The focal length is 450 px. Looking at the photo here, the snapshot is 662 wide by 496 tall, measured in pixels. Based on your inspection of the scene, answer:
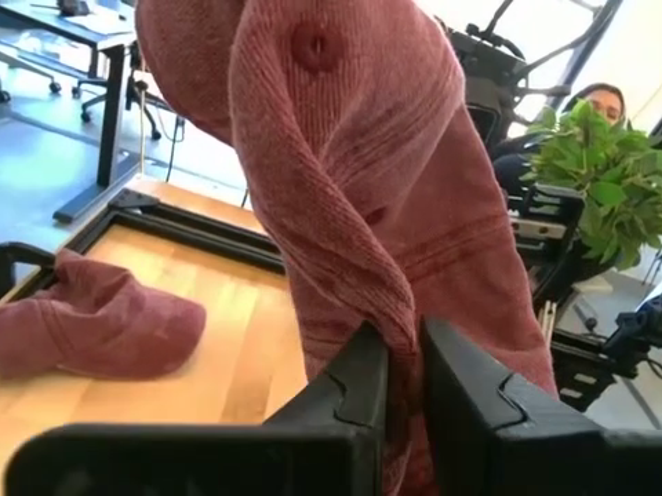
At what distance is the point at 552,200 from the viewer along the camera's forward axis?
299 mm

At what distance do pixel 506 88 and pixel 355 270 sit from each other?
0.293 metres

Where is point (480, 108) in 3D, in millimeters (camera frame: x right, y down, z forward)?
(101, -94, 296)

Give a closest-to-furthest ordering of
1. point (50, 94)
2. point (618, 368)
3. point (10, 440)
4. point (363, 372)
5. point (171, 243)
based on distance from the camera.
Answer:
point (363, 372) < point (10, 440) < point (171, 243) < point (618, 368) < point (50, 94)

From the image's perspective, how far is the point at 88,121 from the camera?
2.912 m

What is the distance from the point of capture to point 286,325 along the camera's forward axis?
0.665m

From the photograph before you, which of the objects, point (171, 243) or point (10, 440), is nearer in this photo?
point (10, 440)

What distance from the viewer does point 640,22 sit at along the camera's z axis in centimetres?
267.9

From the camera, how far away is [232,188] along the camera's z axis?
111.11 inches

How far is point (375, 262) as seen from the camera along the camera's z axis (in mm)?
95

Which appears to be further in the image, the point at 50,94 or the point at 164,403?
the point at 50,94

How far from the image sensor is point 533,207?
1.014 feet

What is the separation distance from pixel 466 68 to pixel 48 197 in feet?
7.568

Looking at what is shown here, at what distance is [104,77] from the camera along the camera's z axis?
3202 millimetres

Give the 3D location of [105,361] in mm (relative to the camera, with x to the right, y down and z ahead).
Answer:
(-242, 123, 489)

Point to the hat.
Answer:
[364, 181]

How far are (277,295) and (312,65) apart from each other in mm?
633
